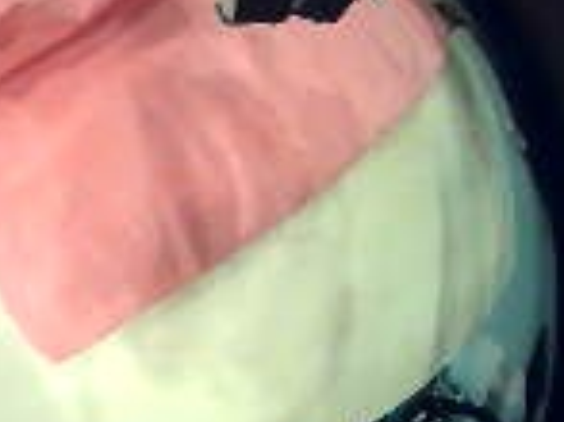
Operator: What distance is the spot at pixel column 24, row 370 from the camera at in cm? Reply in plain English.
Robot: The estimated depth of the spot at pixel column 24, row 370 from the camera is 12.0 centimetres.
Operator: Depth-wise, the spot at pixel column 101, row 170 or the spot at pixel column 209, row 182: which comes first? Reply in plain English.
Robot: Between the spot at pixel column 101, row 170 and the spot at pixel column 209, row 182, the one more in the foreground is the spot at pixel column 101, row 170.
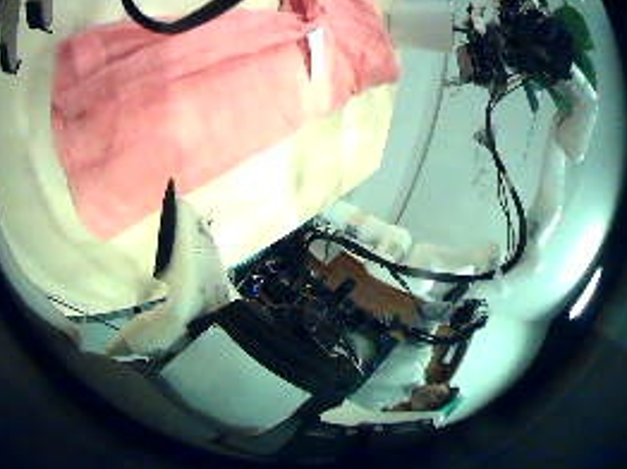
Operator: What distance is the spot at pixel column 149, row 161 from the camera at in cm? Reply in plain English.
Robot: The estimated depth of the spot at pixel column 149, row 161 from the camera is 13.9 centimetres.
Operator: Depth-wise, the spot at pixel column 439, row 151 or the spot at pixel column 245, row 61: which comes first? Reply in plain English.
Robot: Between the spot at pixel column 439, row 151 and the spot at pixel column 245, row 61, the one more in the foreground is the spot at pixel column 245, row 61.
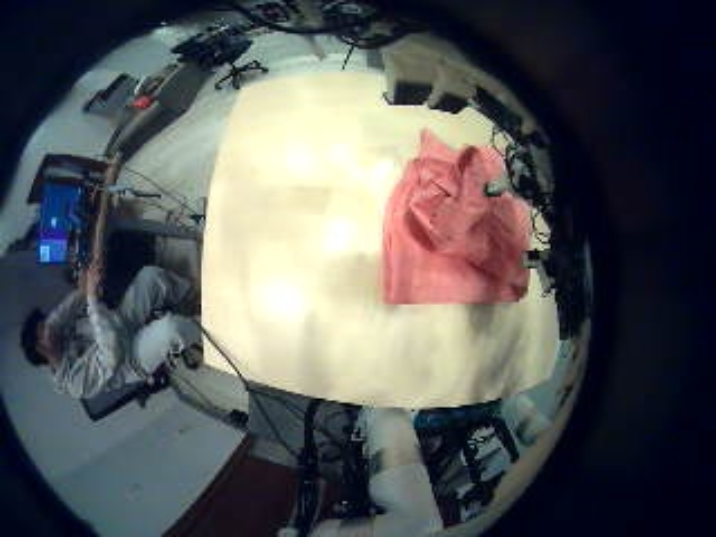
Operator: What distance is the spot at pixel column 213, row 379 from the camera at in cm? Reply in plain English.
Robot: The estimated depth of the spot at pixel column 213, row 379 from the camera is 129.5 centimetres.
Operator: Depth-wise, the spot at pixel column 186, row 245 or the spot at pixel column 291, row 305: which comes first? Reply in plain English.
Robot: Between the spot at pixel column 186, row 245 and the spot at pixel column 291, row 305, the one more in the foreground is the spot at pixel column 291, row 305.
